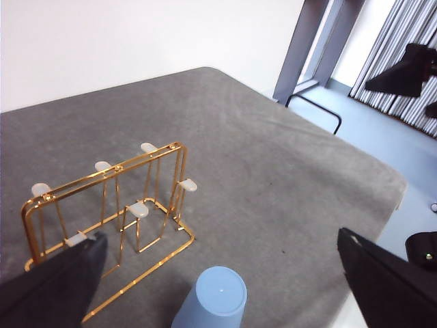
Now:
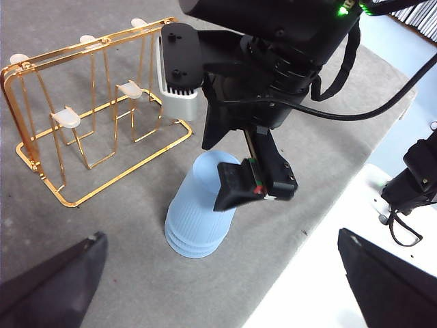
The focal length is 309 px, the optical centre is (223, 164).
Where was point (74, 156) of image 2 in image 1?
hidden
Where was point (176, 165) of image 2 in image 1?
[179, 275]
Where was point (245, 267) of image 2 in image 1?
out of view
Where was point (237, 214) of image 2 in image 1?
[243, 325]
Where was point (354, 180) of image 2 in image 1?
hidden
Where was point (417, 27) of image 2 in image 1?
[400, 116]
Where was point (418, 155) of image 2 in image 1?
[416, 255]
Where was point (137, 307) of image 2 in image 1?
out of view
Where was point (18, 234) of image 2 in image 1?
out of view
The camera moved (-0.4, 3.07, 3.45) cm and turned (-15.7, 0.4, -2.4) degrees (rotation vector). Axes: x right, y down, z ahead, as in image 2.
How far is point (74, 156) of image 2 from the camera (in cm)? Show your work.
Same point in image 1: hidden, so can't triangulate
Depth: about 45.6 cm
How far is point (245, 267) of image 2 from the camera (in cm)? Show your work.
Same point in image 1: out of view, so can't triangulate
Depth: about 42.8 cm
